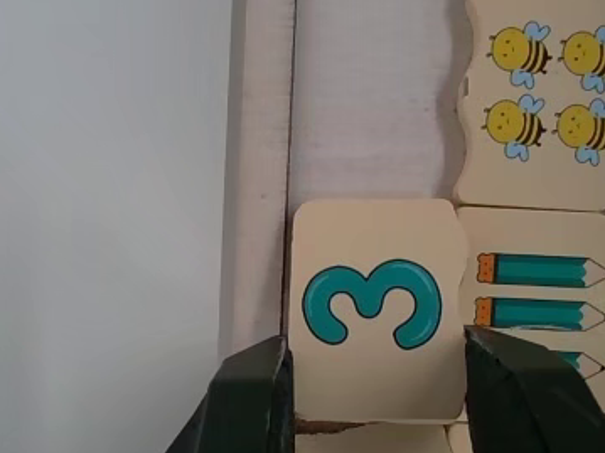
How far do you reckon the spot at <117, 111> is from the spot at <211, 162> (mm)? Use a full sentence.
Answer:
The vector from the spot at <117, 111> to the spot at <211, 162> has a length of 18mm.
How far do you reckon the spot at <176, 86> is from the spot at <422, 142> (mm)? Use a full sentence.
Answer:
The vector from the spot at <176, 86> to the spot at <422, 142> has a length of 42mm.
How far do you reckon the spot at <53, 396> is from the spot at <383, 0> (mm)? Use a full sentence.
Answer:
The vector from the spot at <53, 396> to the spot at <383, 0> has a length of 88mm.
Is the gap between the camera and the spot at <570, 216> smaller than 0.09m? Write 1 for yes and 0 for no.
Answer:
0
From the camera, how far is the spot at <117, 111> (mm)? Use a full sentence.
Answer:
Seen from the camera, the spot at <117, 111> lies at a depth of 115mm.
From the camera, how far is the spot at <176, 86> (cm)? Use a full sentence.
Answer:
The distance between the lens and the spot at <176, 86> is 11.4cm.
